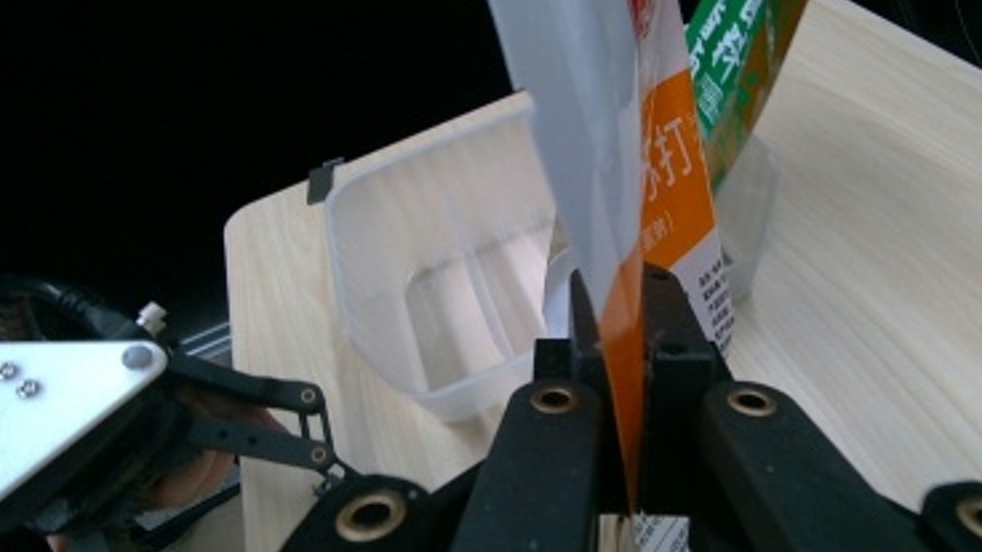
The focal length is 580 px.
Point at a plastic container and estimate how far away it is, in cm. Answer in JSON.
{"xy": [441, 220], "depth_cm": 39.3}
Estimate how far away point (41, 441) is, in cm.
16.0
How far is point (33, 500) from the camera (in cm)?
17.4
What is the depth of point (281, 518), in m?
0.318
